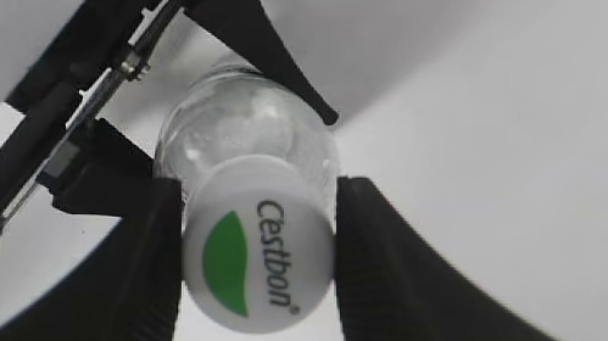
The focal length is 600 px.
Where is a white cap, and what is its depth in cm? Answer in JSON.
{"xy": [257, 239], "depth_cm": 11.5}
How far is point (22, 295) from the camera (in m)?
0.316
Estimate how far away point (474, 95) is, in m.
0.279
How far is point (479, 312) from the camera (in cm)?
7.4
